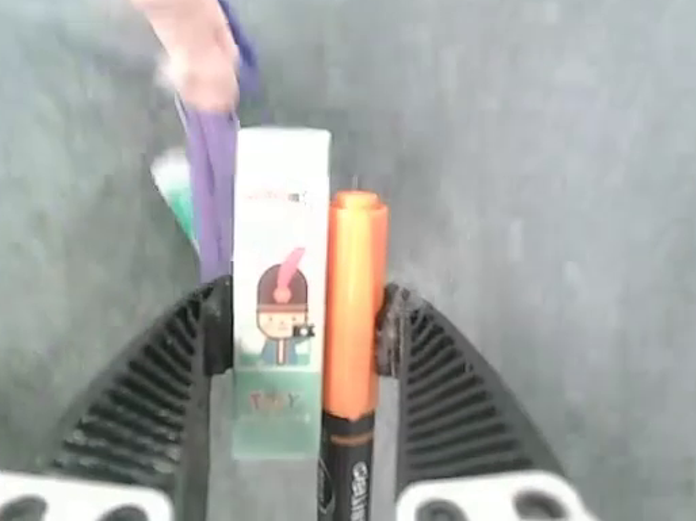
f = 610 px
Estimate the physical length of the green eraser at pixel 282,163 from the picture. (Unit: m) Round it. 0.07 m
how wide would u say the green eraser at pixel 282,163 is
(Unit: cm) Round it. 2 cm
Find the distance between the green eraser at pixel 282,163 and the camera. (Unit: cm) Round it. 12 cm
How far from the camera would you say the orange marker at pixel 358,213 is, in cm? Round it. 12 cm
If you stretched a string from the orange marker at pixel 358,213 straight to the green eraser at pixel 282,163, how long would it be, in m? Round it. 0.02 m
